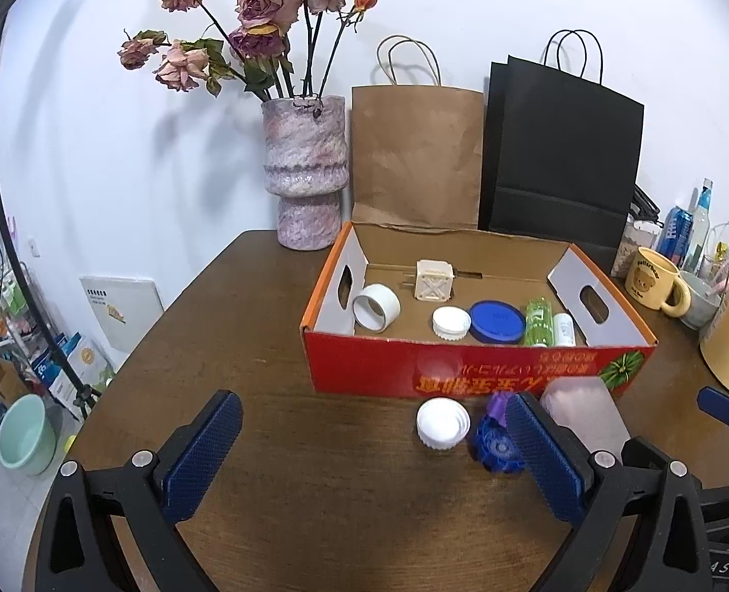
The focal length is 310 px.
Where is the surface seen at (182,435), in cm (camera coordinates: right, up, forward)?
(-5.2, -3.9, 7.1)

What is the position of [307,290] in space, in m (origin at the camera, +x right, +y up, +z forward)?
(-0.072, 0.007, 0.391)

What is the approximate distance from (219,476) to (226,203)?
52.6 centimetres

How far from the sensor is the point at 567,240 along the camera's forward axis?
0.411 metres

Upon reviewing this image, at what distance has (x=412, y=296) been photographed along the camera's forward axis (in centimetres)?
37.9

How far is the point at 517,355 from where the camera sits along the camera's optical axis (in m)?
0.208

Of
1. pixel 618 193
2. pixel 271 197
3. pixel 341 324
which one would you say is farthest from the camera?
pixel 271 197

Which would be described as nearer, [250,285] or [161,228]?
[250,285]

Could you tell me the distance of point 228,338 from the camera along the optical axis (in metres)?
0.314

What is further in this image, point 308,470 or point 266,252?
point 266,252

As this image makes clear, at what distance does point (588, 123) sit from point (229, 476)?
58.2 centimetres

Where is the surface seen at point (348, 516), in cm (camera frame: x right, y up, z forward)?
(-1.1, -14.4, 16.6)

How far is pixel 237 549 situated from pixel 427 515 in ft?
0.420

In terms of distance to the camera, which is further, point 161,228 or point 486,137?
point 161,228

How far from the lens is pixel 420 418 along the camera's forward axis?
0.218 meters

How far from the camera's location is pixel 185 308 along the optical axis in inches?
13.99

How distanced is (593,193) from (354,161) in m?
0.382

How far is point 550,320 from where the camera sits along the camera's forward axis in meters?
0.293

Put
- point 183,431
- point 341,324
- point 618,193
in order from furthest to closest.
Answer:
point 618,193 > point 341,324 > point 183,431

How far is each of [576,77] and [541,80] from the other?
2.47 inches

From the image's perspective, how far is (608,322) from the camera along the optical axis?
27.1 centimetres

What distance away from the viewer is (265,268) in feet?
1.448

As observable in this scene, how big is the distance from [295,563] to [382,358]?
15.8 centimetres
